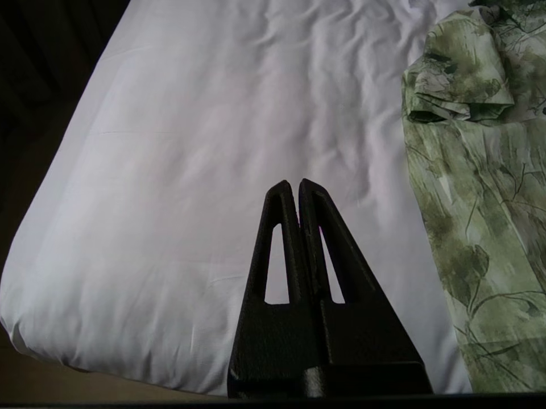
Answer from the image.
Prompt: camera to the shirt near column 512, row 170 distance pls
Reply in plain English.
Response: It's 14.6 in away.

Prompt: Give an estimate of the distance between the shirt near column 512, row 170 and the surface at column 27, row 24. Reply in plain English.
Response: Approximately 60.0 in.

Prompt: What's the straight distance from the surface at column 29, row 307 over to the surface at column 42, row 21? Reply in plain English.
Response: Best guess: 52.8 in.

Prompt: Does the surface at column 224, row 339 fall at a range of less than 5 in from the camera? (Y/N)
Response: N

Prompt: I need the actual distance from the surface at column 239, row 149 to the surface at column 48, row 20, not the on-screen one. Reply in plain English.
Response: Looks like 50.3 in.

